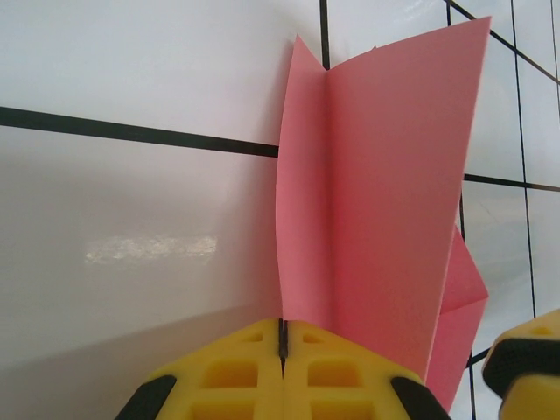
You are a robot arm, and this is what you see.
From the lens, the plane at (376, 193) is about 4.3 inches away.
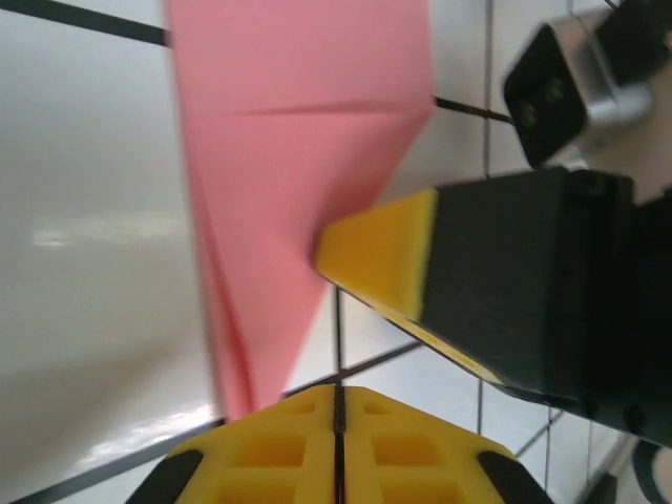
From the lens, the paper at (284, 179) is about 4.8 inches away.
